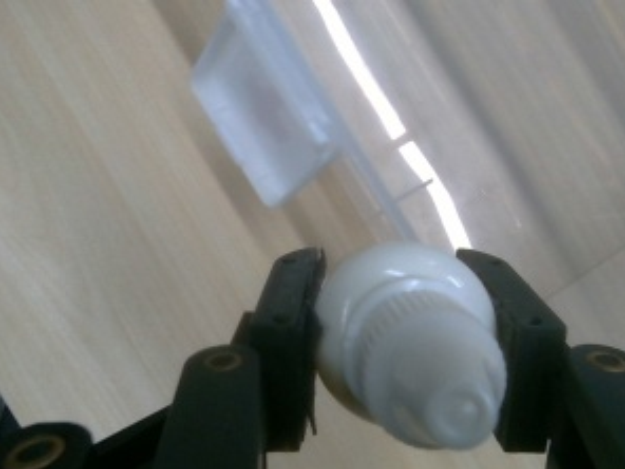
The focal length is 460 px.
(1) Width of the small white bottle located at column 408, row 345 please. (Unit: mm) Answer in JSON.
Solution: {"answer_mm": 31}
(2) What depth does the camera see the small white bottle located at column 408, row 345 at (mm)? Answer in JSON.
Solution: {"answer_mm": 67}
